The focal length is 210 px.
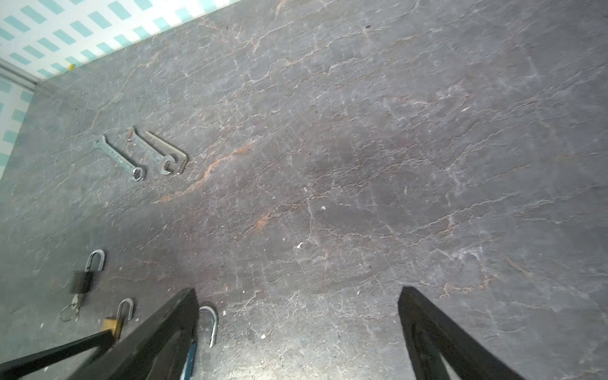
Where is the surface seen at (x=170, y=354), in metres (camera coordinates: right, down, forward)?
(-0.048, 0.060, 0.079)

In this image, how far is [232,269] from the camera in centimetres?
25.4

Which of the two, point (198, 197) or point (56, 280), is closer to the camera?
point (198, 197)

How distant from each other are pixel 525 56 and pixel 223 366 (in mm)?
435

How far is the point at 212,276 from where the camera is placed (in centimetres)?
25.9

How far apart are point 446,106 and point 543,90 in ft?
0.26

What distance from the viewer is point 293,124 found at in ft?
0.92

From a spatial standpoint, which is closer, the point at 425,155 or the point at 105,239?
the point at 425,155

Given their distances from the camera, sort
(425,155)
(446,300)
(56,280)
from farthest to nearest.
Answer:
(56,280) → (425,155) → (446,300)

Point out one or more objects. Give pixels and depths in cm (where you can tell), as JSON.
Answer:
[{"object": "hex key", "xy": [166, 145], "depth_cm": 34.0}, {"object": "black lock", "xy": [82, 279], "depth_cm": 31.3}, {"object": "wire ring", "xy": [69, 310]}]

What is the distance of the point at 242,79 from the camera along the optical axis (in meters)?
0.33

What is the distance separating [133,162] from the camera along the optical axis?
0.36 metres

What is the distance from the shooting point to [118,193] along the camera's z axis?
353 mm

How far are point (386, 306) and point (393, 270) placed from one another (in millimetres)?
31

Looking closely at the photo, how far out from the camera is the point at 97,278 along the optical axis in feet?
1.04

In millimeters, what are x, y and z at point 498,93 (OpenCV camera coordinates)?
(201, -83, 214)

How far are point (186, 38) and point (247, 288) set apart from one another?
1.416 feet

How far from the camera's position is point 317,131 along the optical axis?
267 millimetres
